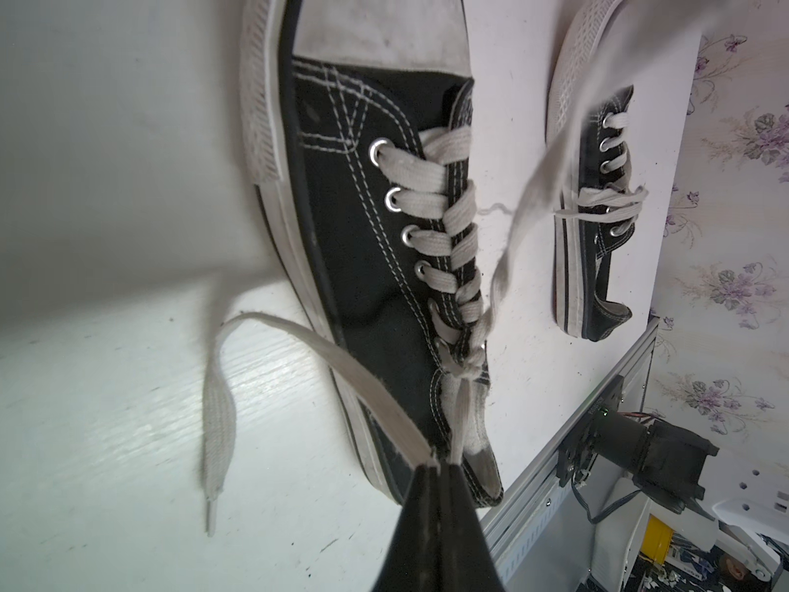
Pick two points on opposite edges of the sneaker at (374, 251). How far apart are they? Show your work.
Physical size ≈ 7.4 cm
Edge pixels: (280, 259), (477, 244)
Size in pixels = √((477 − 280)² + (259 − 244)²) = 198 px
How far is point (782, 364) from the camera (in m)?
0.574
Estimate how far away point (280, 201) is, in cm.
11.0
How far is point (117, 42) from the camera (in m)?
0.090
